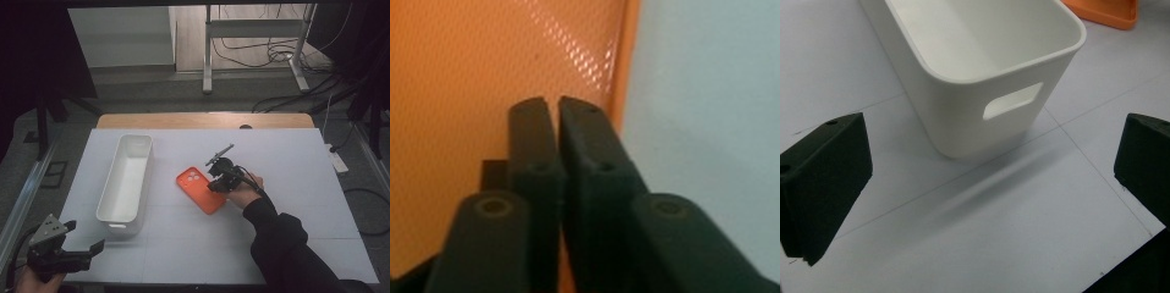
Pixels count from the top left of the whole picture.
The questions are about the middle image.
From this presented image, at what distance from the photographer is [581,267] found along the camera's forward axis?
7.7cm

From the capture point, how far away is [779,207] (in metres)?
0.128

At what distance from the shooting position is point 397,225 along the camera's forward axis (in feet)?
0.334

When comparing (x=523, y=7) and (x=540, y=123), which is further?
(x=523, y=7)

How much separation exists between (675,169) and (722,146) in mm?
14

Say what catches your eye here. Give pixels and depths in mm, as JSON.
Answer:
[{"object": "phone case", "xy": [488, 42], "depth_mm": 127}]

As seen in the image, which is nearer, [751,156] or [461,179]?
[461,179]

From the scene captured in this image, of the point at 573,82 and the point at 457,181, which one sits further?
the point at 573,82

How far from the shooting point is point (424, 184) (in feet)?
0.342

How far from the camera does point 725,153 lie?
12.9 cm

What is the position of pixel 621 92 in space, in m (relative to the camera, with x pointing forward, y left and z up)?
(0.127, -0.009, 0.015)

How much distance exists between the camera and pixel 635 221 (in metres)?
0.071

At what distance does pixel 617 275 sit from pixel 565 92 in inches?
2.34

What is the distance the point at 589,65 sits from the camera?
12.9 centimetres

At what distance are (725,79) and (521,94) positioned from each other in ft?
0.187

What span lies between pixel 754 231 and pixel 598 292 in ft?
0.208

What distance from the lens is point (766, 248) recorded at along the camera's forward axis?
0.126 m

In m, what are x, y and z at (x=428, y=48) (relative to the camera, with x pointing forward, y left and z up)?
(0.125, 0.046, 0.028)
